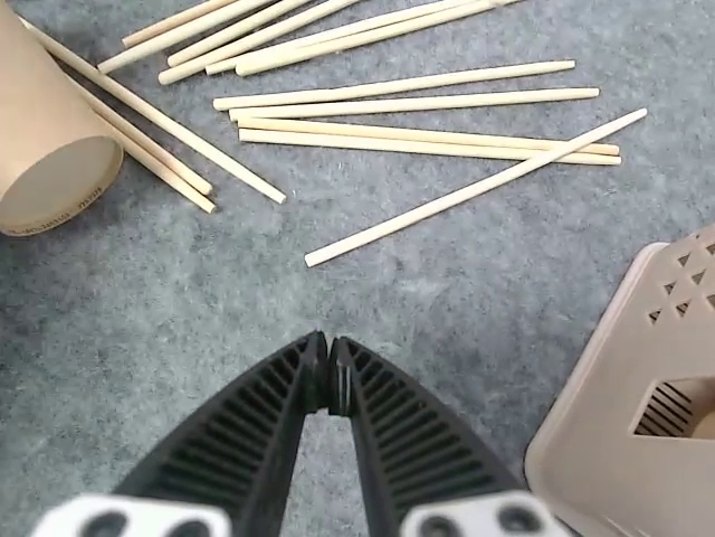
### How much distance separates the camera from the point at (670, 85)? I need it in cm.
28.3 centimeters.

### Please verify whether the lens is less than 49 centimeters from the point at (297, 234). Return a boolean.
True

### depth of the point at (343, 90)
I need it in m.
0.250 meters.

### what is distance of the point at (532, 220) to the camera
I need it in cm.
24.6 centimeters.

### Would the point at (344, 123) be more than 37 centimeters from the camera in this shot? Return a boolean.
False

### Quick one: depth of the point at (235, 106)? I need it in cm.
23.9 centimeters.

